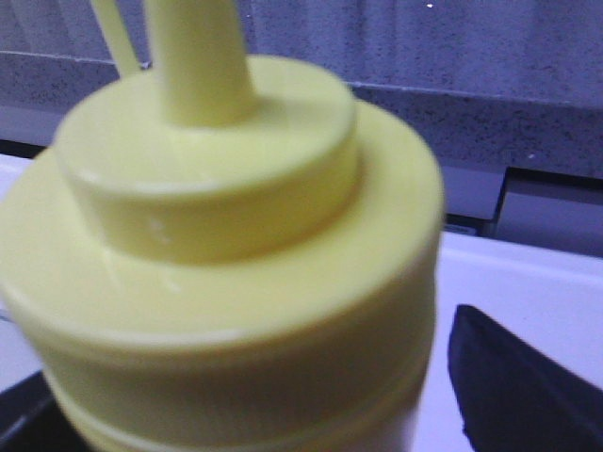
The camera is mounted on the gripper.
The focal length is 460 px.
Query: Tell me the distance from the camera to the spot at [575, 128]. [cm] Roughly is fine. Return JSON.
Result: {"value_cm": 23}
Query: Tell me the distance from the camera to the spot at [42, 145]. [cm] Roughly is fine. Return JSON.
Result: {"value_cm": 41}
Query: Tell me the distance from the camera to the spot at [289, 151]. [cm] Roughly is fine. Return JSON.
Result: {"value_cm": 5}
